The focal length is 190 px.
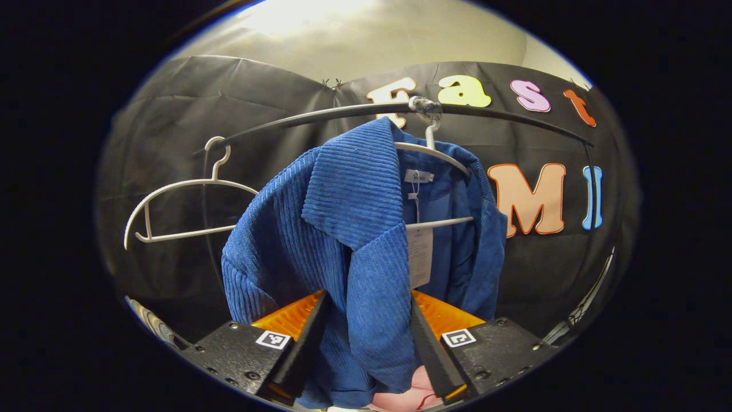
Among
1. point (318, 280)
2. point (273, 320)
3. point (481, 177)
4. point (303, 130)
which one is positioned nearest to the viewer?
point (273, 320)

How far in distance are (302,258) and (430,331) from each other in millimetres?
94

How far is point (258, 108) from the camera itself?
51.9 centimetres

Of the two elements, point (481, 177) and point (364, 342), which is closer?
point (364, 342)

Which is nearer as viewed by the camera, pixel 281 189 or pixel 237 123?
pixel 281 189

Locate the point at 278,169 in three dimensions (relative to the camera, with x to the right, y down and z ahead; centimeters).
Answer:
(-33.4, -17.3, 62.6)

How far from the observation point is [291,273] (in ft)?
0.39

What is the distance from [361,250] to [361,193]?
0.04 meters

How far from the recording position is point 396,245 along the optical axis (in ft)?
0.35

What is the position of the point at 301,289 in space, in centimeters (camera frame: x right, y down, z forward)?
(-5.1, 7.2, 12.4)

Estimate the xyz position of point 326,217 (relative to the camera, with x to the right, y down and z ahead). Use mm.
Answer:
(-25, 6, 112)

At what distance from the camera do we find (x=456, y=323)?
2.79 inches

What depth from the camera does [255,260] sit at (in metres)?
0.09

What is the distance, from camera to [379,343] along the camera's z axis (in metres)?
0.08

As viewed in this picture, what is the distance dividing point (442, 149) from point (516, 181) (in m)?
0.45

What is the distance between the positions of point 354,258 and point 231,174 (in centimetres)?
57.4

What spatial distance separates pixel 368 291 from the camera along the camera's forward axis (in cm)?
10.2

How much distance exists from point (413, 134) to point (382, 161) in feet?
2.08

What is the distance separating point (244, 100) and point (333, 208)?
72.9cm

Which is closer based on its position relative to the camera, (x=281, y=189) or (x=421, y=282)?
(x=281, y=189)

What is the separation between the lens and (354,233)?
0.11 meters

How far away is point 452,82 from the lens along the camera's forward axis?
1.733ft

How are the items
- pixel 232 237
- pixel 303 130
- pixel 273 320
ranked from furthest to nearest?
pixel 303 130 > pixel 232 237 > pixel 273 320
